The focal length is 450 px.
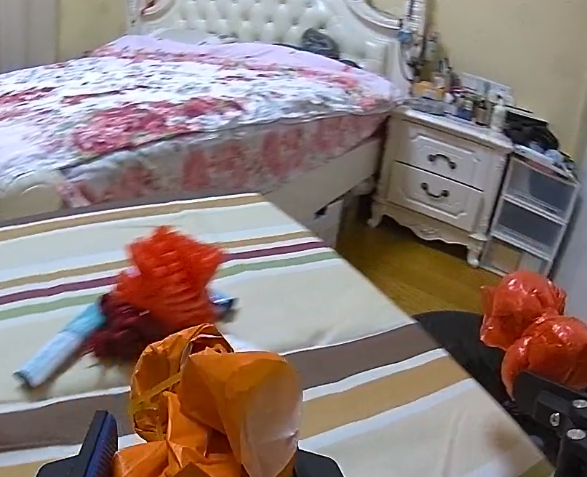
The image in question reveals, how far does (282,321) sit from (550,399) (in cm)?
18.5

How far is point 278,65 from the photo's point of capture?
5.923ft

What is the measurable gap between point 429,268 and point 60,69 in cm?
177.2

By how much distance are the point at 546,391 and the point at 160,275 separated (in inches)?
7.66

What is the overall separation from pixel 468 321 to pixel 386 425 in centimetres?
29.3

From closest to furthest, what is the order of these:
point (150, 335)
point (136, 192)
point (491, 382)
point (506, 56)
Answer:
point (150, 335)
point (491, 382)
point (136, 192)
point (506, 56)

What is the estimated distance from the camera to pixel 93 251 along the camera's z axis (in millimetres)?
347

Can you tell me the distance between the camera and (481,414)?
245 mm

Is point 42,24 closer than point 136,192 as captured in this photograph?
No

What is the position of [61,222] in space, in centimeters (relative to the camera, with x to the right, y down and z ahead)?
(-21.9, -2.0, 38.7)

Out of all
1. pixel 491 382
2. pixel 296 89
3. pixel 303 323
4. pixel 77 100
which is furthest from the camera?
pixel 296 89

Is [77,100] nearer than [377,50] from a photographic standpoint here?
Yes

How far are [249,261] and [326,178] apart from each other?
1129 millimetres

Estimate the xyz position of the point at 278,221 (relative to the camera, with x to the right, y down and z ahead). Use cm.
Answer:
(-1.5, -1.7, 43.6)

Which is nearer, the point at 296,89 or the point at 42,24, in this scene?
the point at 296,89

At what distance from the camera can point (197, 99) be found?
3.133 ft

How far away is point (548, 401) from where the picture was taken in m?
0.154

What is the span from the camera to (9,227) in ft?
1.215

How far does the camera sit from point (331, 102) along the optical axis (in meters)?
1.365

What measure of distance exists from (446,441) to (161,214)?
0.323 m

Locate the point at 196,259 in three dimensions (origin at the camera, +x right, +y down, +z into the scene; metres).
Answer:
(-0.054, 0.011, 0.245)

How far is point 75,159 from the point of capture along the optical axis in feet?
1.970

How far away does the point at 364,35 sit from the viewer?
208.0 cm
